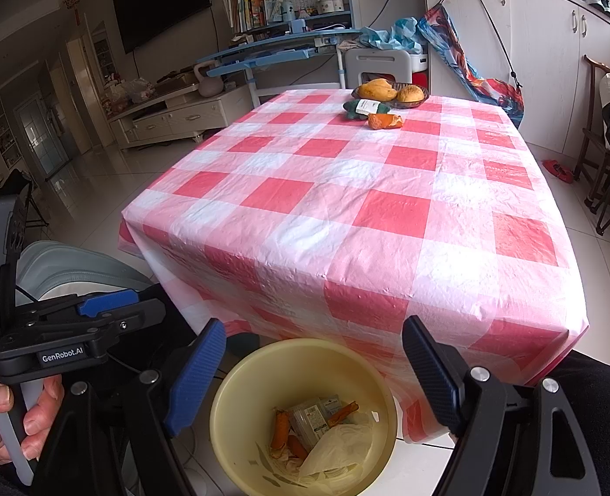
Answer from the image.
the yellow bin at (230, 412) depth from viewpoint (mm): 288
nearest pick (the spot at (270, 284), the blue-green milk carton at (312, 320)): Not found.
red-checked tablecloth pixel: (357, 220)
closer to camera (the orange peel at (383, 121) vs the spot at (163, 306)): spot at (163, 306)
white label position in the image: (366, 108)
